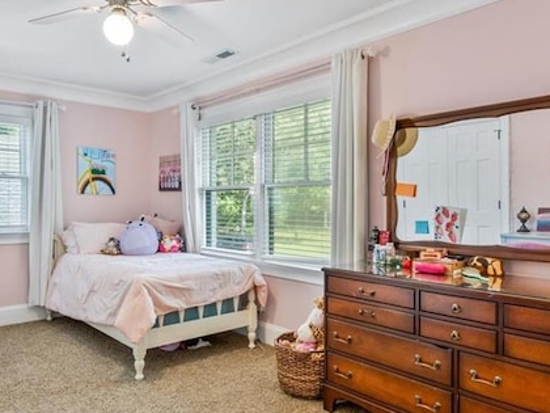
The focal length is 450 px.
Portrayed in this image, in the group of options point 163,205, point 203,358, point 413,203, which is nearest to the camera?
point 413,203

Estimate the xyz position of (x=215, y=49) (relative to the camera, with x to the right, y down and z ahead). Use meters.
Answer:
(-0.49, -1.29, 3.68)

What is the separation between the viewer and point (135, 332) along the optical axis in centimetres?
303

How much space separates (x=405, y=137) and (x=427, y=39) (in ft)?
2.01

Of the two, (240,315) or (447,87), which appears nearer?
(447,87)

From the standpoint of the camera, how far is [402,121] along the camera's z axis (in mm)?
2942

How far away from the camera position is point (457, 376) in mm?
2096

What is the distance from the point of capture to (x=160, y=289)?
319cm

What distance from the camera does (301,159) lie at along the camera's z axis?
3725 mm

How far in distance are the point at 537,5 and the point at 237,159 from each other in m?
2.66

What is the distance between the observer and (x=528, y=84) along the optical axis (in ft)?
7.98

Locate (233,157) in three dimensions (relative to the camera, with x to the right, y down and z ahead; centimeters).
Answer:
(-40, -47, 437)

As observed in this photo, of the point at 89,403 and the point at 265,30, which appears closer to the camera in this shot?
the point at 89,403

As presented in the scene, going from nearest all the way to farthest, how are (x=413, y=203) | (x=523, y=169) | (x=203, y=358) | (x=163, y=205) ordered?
(x=523, y=169) < (x=413, y=203) < (x=203, y=358) < (x=163, y=205)

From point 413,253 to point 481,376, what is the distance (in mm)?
970

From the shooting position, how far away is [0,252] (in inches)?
175

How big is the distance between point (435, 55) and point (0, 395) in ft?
11.4

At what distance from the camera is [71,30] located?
323cm

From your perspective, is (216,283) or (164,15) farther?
(216,283)

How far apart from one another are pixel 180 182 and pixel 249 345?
2041 mm

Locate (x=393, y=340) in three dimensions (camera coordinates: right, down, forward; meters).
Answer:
(0.61, 0.69, 2.34)

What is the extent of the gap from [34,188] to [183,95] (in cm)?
181

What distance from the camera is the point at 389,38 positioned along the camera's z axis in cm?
305
